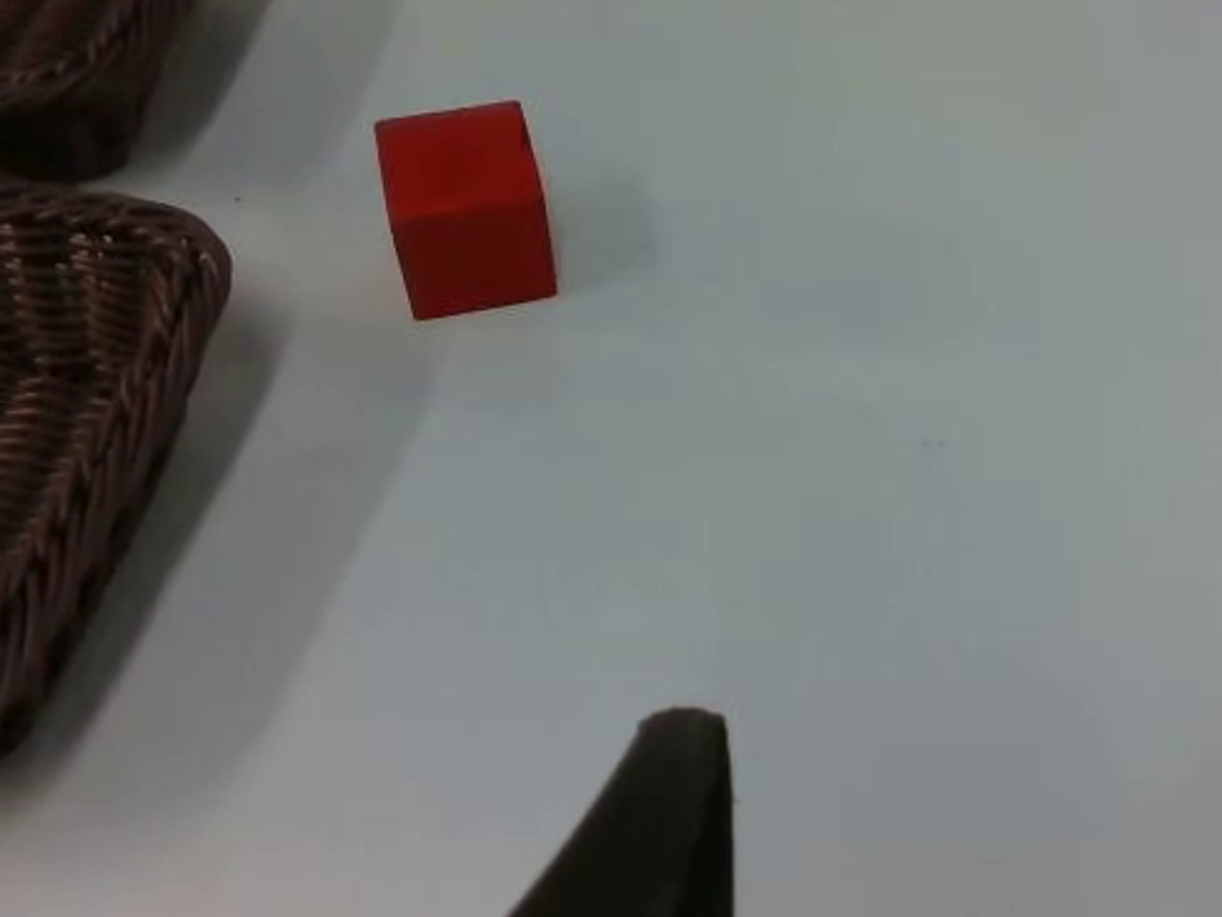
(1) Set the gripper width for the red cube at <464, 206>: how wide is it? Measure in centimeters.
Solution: ~4.9 cm.
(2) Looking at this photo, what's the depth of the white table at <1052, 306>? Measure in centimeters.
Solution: ~52.5 cm.
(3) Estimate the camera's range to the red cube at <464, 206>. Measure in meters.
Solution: ~0.487 m.
